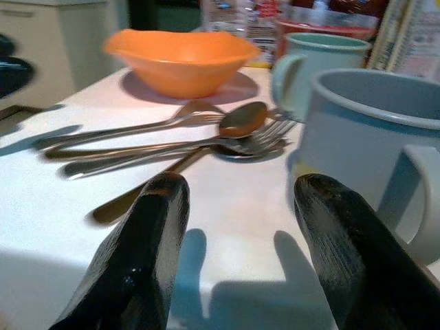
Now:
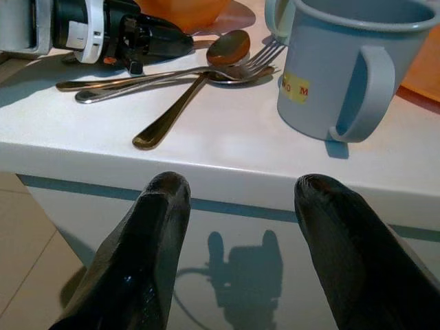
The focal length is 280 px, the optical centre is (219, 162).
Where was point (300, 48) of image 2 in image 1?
[319, 137]
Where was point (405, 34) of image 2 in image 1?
out of view
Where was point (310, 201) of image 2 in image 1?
on the gripper
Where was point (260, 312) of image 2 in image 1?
out of view
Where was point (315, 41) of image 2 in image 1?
[340, 132]
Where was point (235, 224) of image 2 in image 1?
out of view
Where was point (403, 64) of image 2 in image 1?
out of view
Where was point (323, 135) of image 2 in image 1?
hidden
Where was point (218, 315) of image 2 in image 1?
out of view
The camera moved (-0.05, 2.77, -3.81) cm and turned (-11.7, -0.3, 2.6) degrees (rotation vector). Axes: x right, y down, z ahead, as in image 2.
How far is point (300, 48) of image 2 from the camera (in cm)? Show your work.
Same point in image 1: (319, 137)
Lens distortion: small
Without the rotation = (319, 137) rotated by (11.7, 0.3, -2.6) degrees = (322, 73)
Parallax in y = 73 − 48 = 25 px
Pixels from centre = 73 − 162 = -89 px
Depth = (focal length × move down − pixels from centre × move ahead) / parallax = (280 × 2.77 − (-89) × (-3.81)) / 25 = (775.6 − 339.09) / 25 = 436.51 / 25 = 17.5 cm
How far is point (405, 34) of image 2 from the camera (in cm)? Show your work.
Same point in image 1: out of view, so can't triangulate
Estimated depth ≈ 14.3 cm
